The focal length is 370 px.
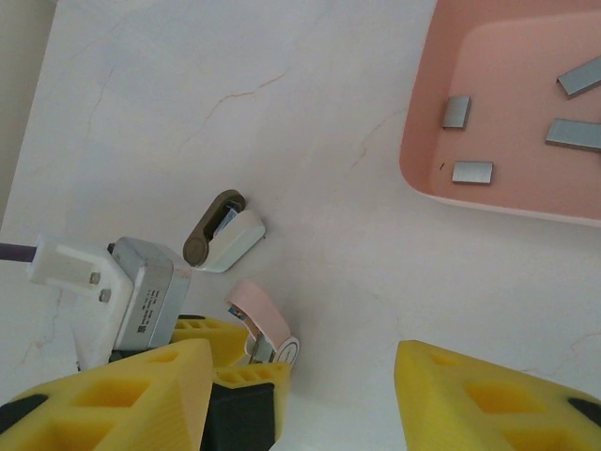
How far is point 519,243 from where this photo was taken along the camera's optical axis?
0.643 ft

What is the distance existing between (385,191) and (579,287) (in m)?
0.115

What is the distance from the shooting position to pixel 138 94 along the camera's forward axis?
41.5 cm

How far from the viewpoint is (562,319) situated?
180mm

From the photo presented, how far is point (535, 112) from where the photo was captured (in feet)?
0.663

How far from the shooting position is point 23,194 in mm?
517

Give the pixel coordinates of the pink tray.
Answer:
(488,202)

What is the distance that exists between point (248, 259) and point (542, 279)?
192mm

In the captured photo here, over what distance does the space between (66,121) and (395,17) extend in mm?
449

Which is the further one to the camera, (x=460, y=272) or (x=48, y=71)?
(x=48, y=71)

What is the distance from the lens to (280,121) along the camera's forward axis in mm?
298

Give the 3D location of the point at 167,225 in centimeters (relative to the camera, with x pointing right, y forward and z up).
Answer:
(-12.3, 34.5, 0.0)

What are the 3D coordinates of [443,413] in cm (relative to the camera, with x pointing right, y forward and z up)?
(2.6, 6.5, -3.3)

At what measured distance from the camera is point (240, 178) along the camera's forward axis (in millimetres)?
308

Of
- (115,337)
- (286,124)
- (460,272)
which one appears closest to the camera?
(115,337)

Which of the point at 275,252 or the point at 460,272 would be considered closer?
the point at 460,272

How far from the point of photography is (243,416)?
0.177 metres
